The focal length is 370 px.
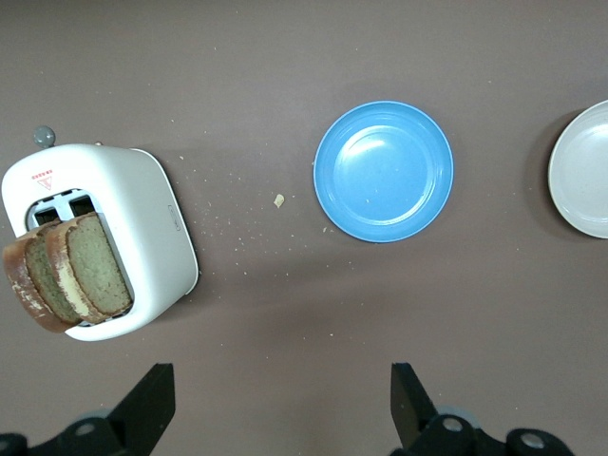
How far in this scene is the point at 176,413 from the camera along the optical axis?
1.988 ft

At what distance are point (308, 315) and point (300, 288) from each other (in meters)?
0.046

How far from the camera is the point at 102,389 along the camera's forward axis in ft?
1.973

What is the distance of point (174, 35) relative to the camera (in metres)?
0.520

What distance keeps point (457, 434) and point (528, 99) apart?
56.3 centimetres

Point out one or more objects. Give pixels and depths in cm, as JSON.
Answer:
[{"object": "white toaster", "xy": [153, 223], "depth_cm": 45.1}, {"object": "blue plate", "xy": [382, 171], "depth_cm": 53.4}]

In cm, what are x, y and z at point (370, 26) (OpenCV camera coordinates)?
(8.9, -29.0, 51.4)

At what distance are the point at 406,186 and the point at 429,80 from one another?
154 millimetres

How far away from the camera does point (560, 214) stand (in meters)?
0.544

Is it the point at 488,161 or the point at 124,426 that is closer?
the point at 124,426

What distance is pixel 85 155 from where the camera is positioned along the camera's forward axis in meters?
0.392

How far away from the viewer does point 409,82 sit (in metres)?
0.523

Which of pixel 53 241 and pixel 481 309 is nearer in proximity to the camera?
pixel 53 241

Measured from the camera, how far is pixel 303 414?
0.601 metres

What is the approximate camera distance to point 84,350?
59.2cm

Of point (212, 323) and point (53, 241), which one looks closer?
point (53, 241)

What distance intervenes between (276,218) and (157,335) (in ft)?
0.891

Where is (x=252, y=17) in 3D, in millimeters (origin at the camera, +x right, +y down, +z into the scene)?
(-77, -303, 515)
